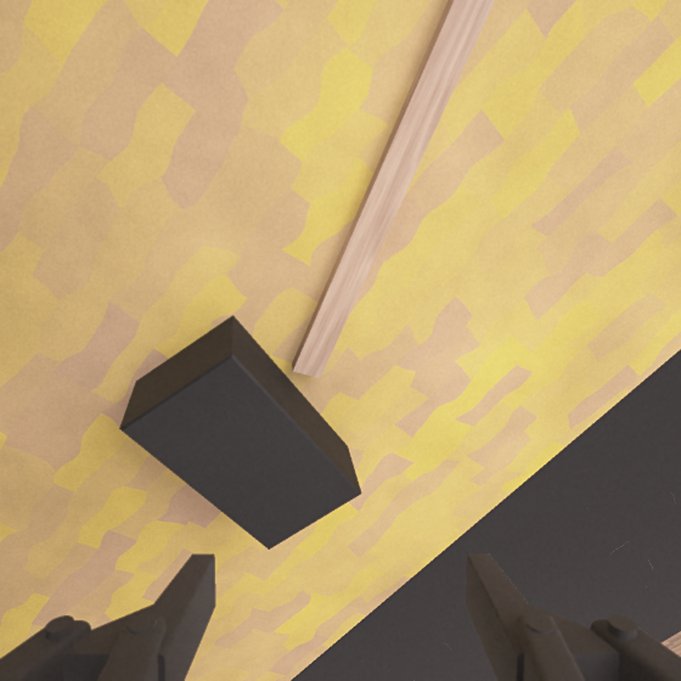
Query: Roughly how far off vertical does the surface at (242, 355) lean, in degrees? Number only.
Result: 1
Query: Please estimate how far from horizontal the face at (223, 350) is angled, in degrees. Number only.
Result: 90
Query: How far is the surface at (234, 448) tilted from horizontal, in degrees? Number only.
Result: 0
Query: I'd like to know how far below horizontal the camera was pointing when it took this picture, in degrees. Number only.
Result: 60
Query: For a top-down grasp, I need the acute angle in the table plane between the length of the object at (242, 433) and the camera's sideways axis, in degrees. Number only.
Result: 58
